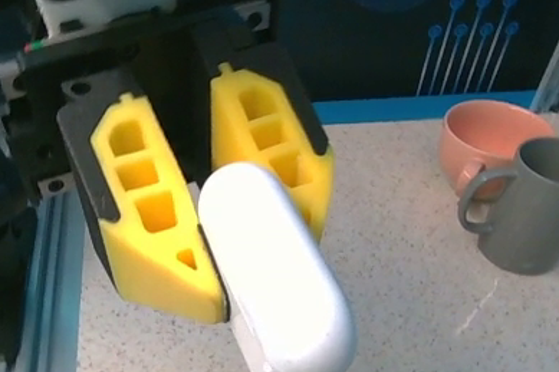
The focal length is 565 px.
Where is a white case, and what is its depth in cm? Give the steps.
Position in the image: (278, 282)
Opposite edges: (230, 301), (322, 258)
Apparent span = sqrt((322 - 230)^2 + (301 - 258)^2) = 102 px
Actual span ≈ 2.4 cm
Distance = focal length * actual span / apparent span = 565 * 2.4 / 102 = 13.3 cm
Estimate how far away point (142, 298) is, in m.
0.16
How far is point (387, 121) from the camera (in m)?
0.78
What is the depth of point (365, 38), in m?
0.77
